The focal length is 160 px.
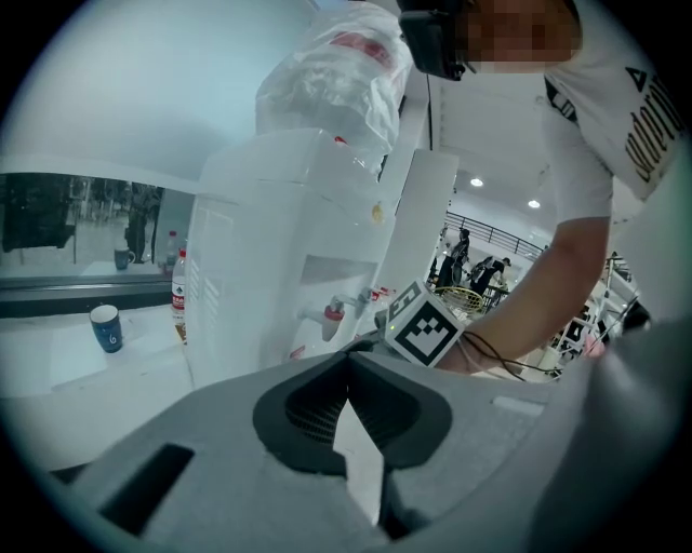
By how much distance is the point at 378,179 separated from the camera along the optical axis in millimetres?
1432

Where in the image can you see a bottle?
(180, 292)

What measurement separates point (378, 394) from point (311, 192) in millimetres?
132

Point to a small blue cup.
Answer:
(105,327)

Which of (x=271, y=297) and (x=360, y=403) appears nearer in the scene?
(x=360, y=403)

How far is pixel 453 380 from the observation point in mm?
56

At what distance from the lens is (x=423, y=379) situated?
0.204 feet

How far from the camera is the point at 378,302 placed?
113.0cm

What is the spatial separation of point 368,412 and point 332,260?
0.450ft

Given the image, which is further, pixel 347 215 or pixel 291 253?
pixel 347 215

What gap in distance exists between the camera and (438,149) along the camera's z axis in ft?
7.034

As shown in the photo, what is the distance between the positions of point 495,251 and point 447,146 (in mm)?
6330

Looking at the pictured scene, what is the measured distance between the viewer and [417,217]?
130.1cm

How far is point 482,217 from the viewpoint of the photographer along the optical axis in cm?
585.9

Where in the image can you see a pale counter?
(65,367)

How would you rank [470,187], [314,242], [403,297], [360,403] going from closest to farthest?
[360,403], [314,242], [403,297], [470,187]

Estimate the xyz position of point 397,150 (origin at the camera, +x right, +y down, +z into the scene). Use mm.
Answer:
(506, -1218, 1342)

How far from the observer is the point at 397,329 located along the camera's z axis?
0.147 m

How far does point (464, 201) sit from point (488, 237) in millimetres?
1950

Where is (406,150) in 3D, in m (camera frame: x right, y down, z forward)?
(0.584, -1.202, 1.310)
